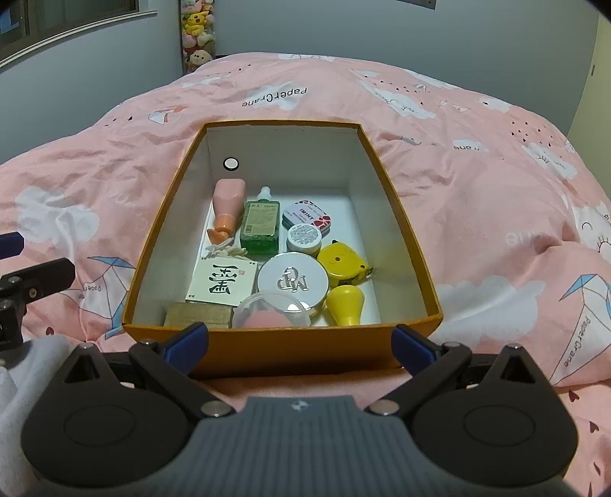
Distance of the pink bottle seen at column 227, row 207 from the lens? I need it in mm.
~349 mm
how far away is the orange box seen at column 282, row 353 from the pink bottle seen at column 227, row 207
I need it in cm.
~21.9 cm
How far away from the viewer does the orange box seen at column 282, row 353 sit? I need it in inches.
~7.6 in
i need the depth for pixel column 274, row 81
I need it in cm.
~65.2 cm
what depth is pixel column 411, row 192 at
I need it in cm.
~37.3 cm
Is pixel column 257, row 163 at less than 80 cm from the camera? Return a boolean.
true
